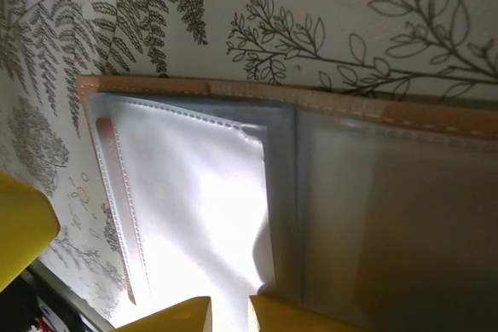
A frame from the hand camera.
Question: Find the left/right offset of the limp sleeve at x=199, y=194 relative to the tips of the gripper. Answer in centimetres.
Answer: left 0.9

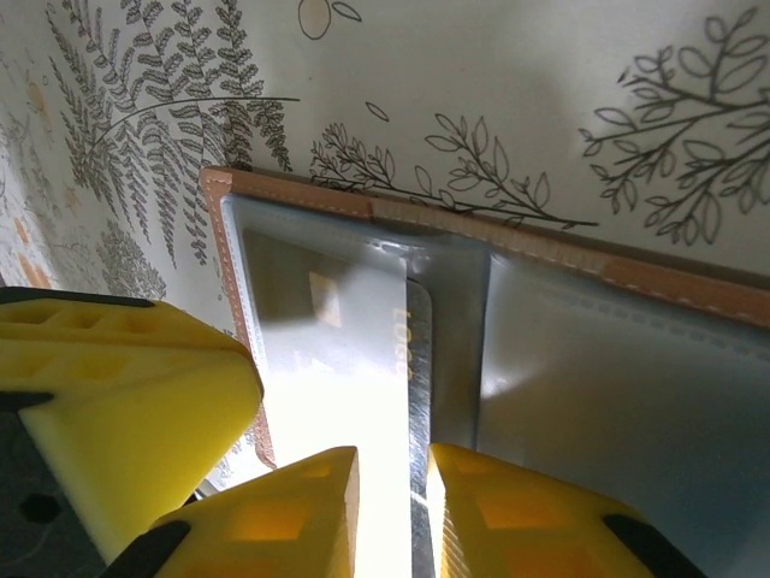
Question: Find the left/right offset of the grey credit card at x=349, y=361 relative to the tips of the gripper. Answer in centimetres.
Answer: left 1.0

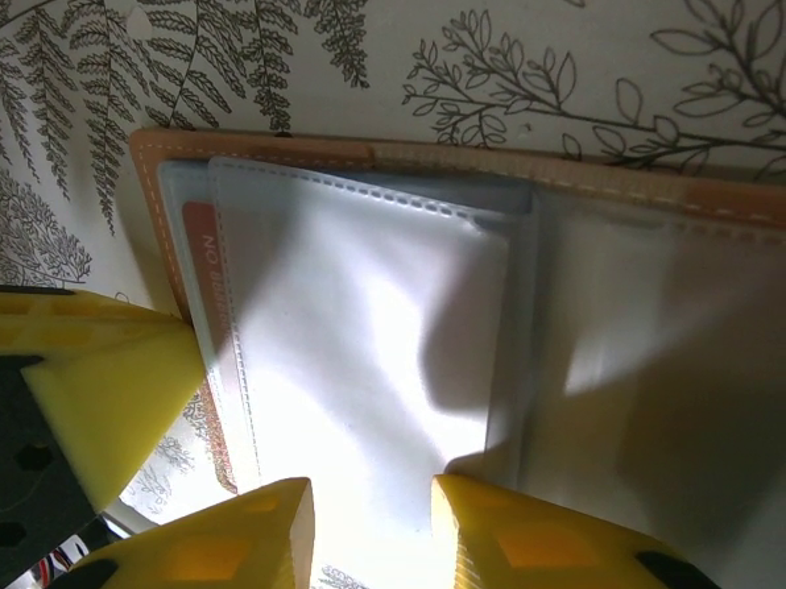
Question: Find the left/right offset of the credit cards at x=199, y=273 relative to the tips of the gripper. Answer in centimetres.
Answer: left 3.6

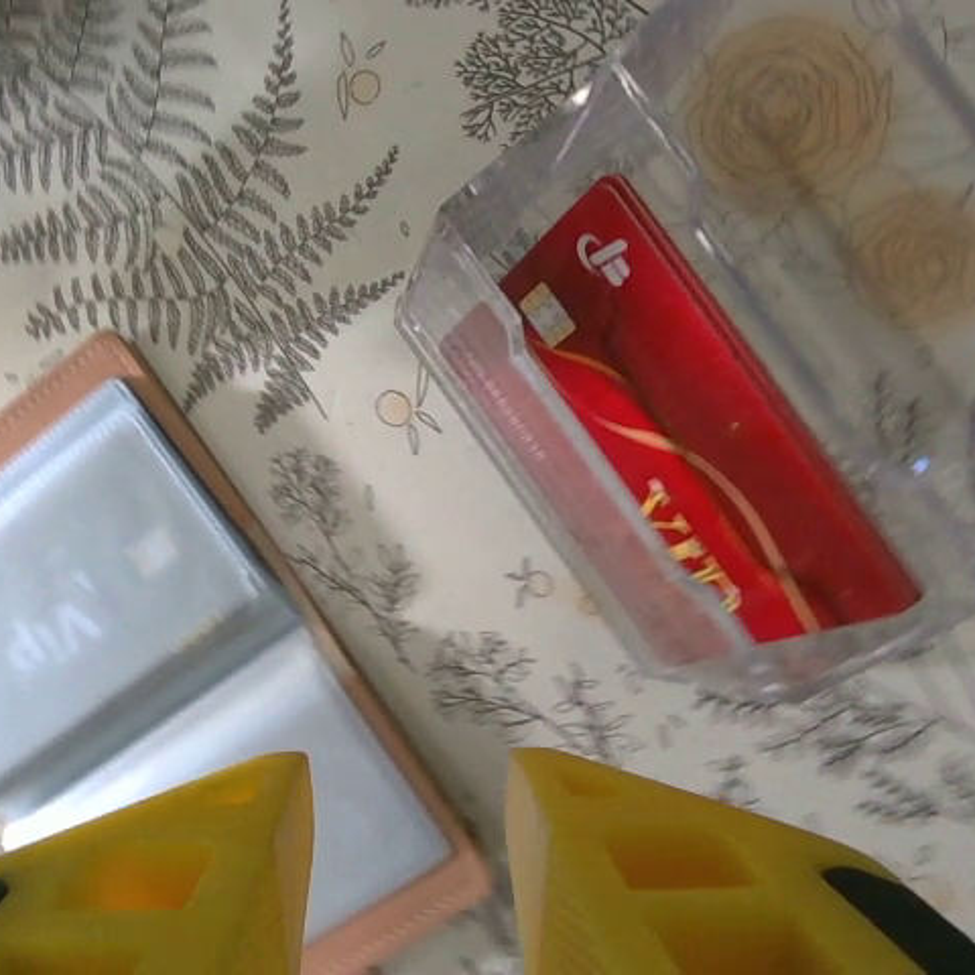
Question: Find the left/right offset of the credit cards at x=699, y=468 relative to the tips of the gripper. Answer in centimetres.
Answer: right 5.1

